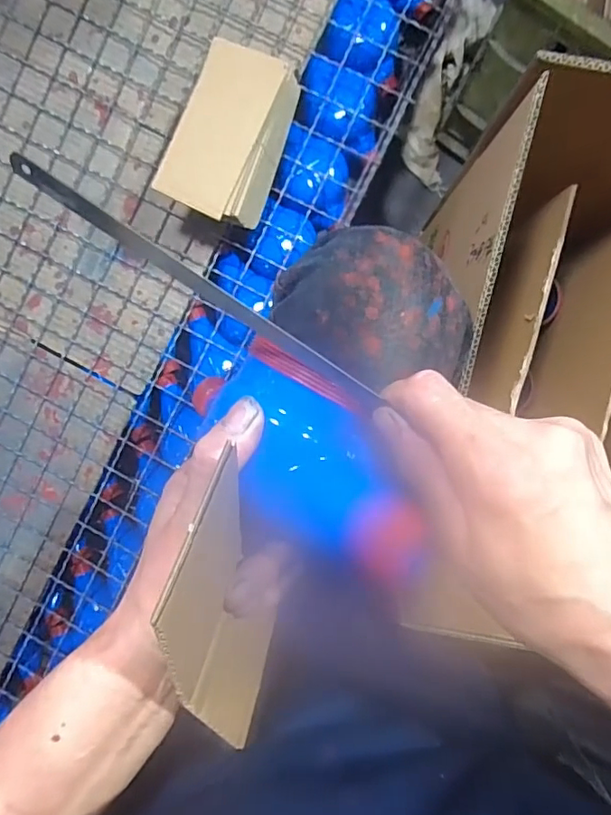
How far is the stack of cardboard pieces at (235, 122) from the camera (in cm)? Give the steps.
Opposite edges: (269, 55), (201, 213)
True size ≈ 17.4 cm
Size in pixels = sqrt((269 - 201)^2 + (213 - 55)^2) = 172 px
Focal length ≈ 530 px
Depth = focal length * true size / size in pixels = 530 * 17.4 / 172 = 53.6 cm
